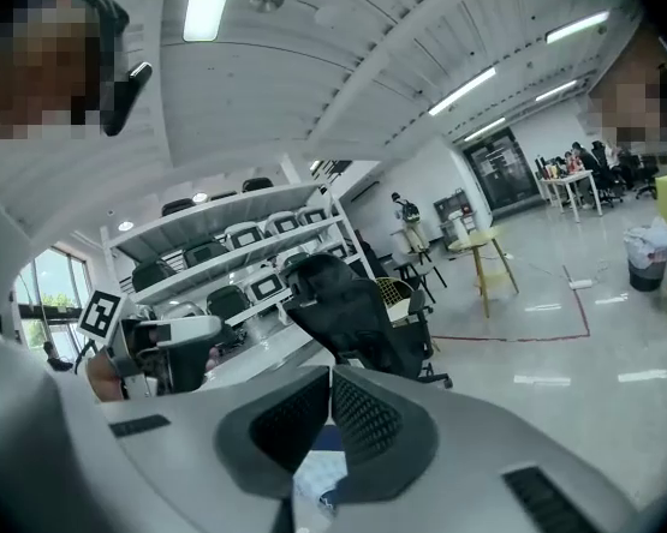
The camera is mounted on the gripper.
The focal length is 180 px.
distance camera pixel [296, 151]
Approx. 2.35 metres.
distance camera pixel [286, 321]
Approx. 2.14 metres.
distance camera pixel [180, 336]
Approx. 0.16 metres.
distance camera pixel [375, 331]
Approx. 0.75 metres.
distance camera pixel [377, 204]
Approx. 5.05 metres.
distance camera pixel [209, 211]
Approx. 1.27 metres.
